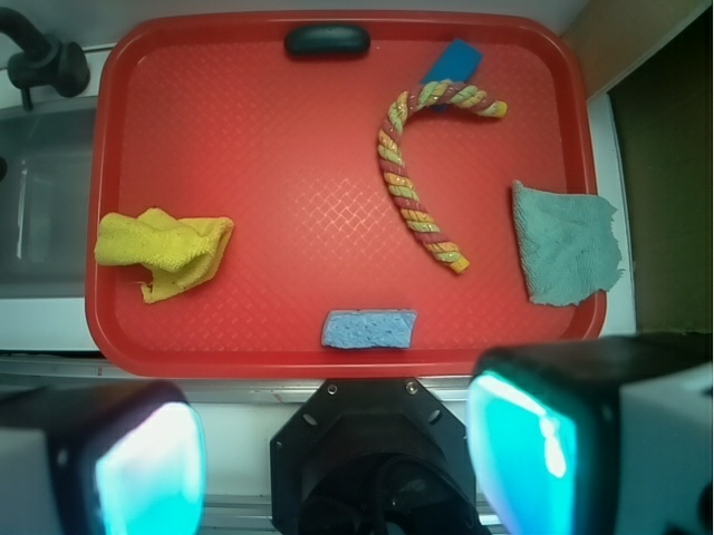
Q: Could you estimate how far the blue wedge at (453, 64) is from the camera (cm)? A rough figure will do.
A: about 32 centimetres
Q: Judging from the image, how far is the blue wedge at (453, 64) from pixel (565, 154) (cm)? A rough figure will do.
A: about 13 centimetres
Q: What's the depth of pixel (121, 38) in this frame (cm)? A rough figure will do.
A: about 33 centimetres
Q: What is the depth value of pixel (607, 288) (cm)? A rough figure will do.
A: about 31 centimetres
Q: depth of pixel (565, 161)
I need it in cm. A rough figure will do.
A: about 33 centimetres
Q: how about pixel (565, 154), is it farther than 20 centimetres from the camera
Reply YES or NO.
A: YES
